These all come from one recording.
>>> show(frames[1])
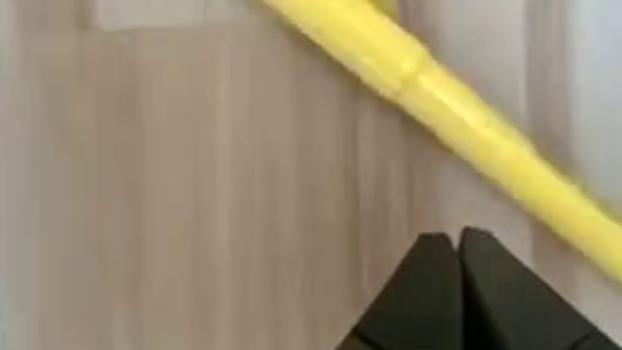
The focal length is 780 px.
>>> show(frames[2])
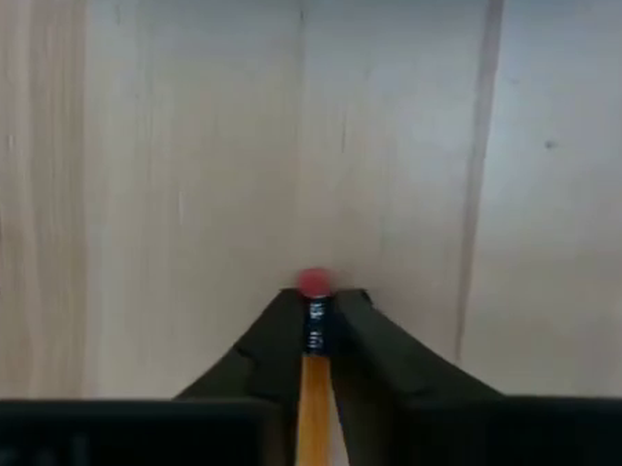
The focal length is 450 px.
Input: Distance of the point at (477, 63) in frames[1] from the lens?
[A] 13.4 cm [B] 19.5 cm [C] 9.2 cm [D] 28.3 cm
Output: [A] 13.4 cm
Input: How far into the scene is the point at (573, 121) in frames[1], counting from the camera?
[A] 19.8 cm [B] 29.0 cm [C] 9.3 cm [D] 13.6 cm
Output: [D] 13.6 cm
